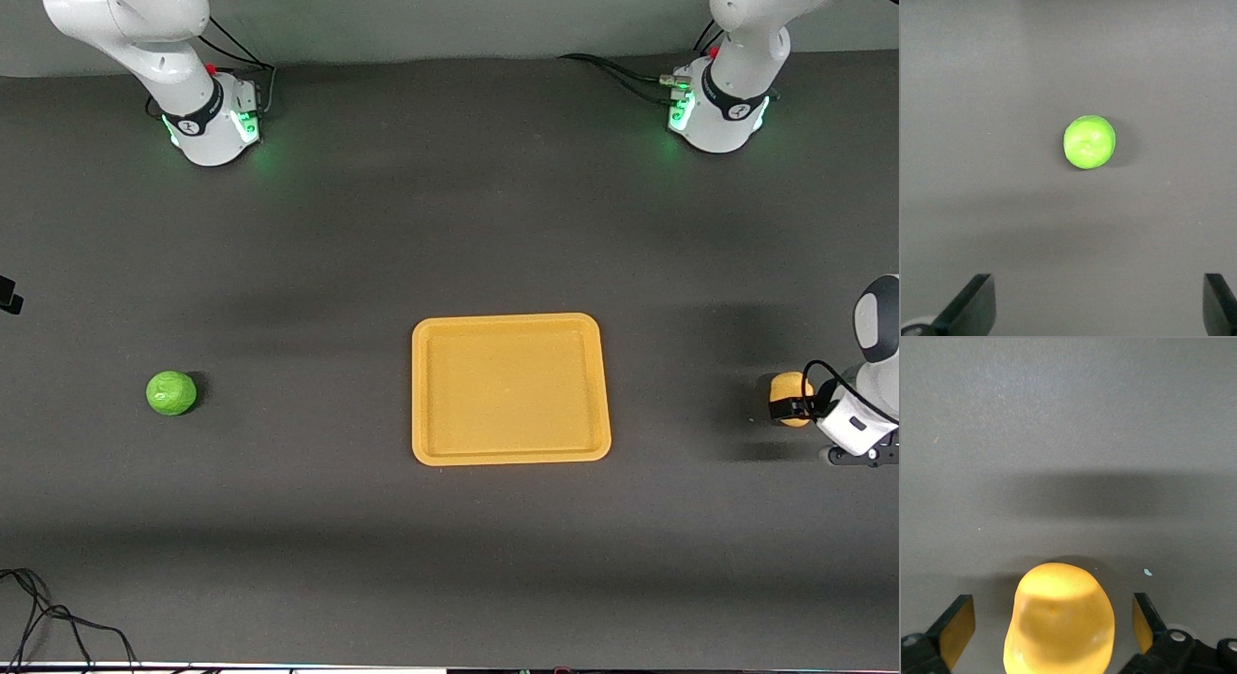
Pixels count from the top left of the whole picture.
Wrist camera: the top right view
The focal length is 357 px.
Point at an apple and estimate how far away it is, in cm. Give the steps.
Position in the image: (1089, 141)
Endpoints: (1062, 142), (1116, 142)
Apparent size = 1116 - 1062 = 54 px
Real size ≈ 7.6 cm
Distance = focal length · real size / apparent size = 357 · 7.6 / 54 = 50.2 cm
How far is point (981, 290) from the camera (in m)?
0.136
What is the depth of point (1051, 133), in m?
0.553
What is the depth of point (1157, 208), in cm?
58.0
